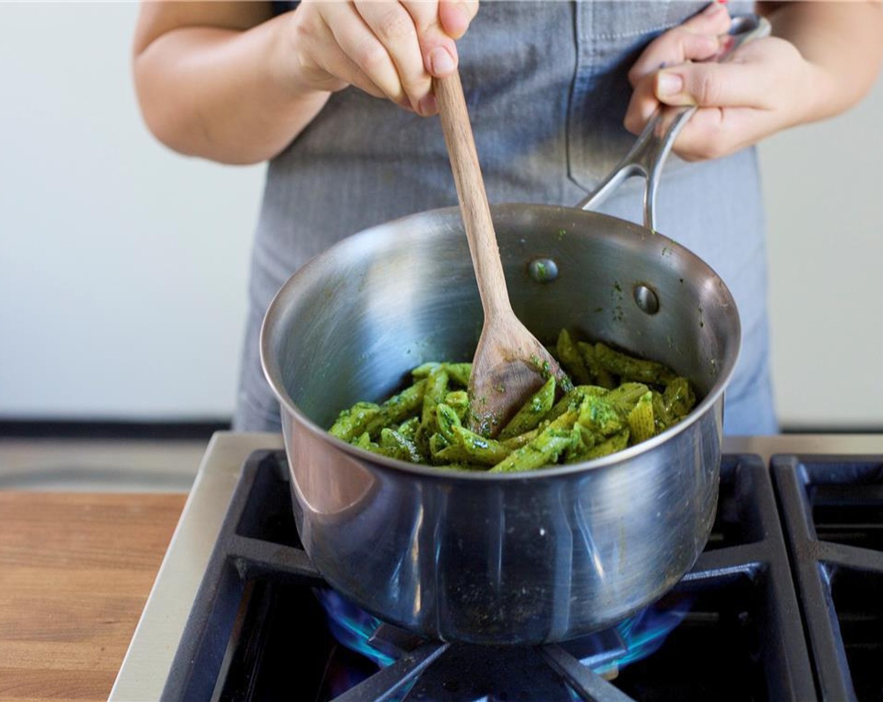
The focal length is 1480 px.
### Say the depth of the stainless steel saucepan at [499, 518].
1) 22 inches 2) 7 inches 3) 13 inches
1)

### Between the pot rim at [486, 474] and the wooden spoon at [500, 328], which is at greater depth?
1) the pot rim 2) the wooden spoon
2)

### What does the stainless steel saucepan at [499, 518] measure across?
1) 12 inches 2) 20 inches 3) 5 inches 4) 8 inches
4)

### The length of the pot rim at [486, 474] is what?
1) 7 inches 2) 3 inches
1)

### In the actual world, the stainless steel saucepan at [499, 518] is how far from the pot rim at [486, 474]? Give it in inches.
1 inch

